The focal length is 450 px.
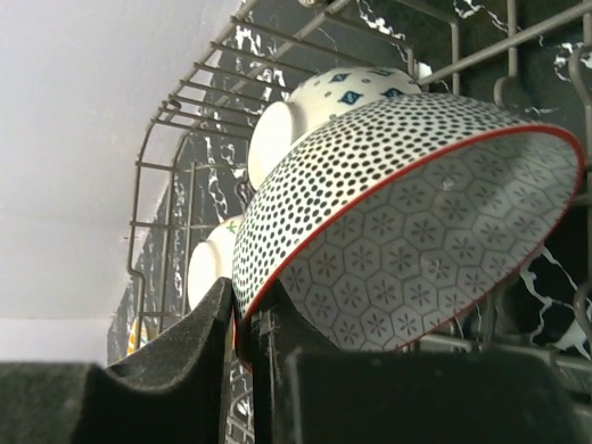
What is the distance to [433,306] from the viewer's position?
184 mm

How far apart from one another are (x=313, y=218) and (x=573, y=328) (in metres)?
0.114

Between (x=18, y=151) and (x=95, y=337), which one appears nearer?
(x=18, y=151)

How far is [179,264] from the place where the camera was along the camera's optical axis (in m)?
0.595

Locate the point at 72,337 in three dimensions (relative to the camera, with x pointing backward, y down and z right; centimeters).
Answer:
(-101.9, 27.3, -52.9)

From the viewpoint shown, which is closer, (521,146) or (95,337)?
(521,146)

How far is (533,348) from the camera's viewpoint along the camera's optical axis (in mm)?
169

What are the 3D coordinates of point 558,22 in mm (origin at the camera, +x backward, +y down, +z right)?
(-177, -76, 100)

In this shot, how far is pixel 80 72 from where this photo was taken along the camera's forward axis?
523mm

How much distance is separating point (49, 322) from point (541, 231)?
110.3 cm

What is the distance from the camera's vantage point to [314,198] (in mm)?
113

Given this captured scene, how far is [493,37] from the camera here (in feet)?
0.672

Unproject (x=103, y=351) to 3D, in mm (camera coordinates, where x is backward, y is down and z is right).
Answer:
(-1038, 310, -463)

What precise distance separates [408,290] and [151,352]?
0.128 m

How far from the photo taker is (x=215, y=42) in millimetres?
237

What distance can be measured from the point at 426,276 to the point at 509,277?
3.3cm

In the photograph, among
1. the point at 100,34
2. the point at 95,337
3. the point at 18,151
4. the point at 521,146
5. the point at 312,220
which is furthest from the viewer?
the point at 95,337

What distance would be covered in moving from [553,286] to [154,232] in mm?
661

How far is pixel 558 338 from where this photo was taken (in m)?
0.166

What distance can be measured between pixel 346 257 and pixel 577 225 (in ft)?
0.274

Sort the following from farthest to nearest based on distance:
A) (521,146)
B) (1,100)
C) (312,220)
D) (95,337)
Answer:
1. (95,337)
2. (1,100)
3. (521,146)
4. (312,220)

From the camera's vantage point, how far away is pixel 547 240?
173 millimetres

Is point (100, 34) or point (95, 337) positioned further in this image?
point (95, 337)
